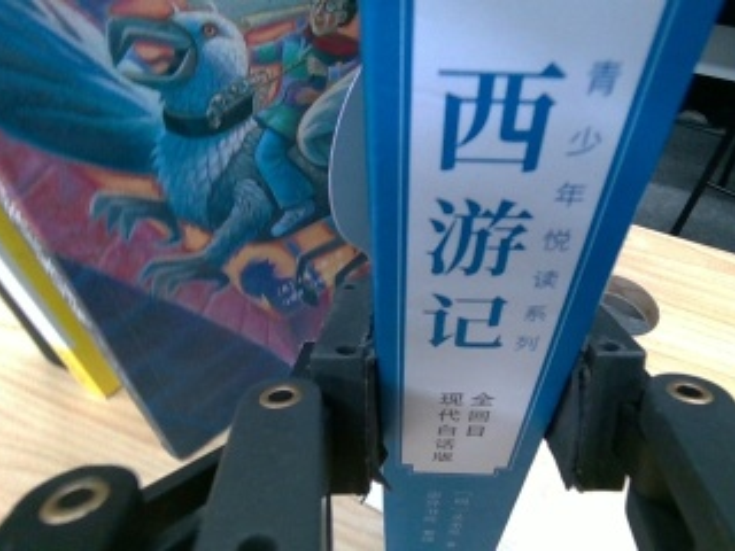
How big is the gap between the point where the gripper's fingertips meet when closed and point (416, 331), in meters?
0.04

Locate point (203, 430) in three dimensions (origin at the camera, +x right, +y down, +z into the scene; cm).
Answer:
(-7.1, 6.8, 22.5)

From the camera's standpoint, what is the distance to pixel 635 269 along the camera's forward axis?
0.30m

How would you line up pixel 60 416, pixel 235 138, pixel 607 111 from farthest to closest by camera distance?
1. pixel 60 416
2. pixel 235 138
3. pixel 607 111

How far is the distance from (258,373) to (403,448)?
0.16 meters

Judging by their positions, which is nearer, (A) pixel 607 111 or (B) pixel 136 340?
(A) pixel 607 111

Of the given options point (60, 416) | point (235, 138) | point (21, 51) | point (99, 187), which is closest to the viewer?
point (21, 51)

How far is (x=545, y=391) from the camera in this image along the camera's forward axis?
3.01 inches

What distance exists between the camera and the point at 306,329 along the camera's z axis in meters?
0.25

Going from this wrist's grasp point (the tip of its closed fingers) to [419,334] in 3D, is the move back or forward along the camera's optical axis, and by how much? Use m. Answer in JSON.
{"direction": "back", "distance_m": 0.041}

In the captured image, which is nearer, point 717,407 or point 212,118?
point 717,407

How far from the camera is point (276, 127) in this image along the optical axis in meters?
0.19

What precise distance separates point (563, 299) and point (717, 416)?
0.081 feet

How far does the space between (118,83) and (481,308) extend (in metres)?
0.13

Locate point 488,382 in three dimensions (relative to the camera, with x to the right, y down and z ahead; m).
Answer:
(0.019, 0.017, 0.076)

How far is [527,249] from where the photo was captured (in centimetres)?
5.9

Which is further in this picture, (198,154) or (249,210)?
(249,210)

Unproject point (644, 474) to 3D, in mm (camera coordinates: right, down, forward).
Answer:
(40, 28, 68)

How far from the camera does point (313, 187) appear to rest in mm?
214

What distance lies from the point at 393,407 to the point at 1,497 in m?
0.21

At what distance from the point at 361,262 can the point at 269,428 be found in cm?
19.2

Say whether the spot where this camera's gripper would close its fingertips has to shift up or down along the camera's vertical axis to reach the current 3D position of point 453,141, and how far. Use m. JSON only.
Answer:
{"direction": "up", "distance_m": 0.020}

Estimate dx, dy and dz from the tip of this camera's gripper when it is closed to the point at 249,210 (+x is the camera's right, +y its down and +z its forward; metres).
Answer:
(-0.064, -0.032, 0.085)

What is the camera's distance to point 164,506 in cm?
6.4

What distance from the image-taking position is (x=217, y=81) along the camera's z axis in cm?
16.7

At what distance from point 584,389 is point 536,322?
1.6 cm

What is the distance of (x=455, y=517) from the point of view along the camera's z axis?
0.11 m
